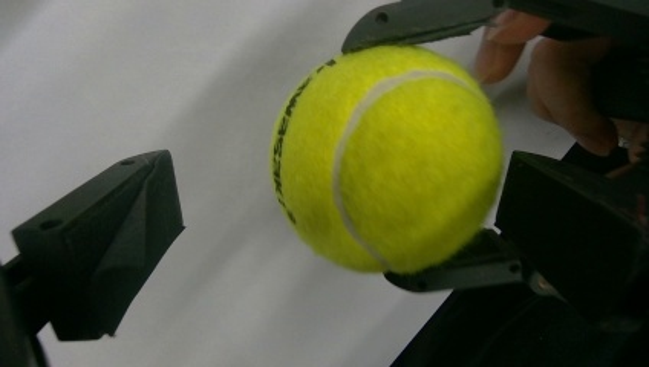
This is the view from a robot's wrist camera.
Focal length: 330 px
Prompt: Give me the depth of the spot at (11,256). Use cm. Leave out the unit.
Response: 15.6

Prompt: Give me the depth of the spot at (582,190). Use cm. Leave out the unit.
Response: 7.0

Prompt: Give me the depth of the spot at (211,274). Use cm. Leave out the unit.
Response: 17.9

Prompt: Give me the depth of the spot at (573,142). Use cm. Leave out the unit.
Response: 21.6

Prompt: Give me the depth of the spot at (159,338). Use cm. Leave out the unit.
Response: 17.8

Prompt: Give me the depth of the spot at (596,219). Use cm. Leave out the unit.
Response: 6.6

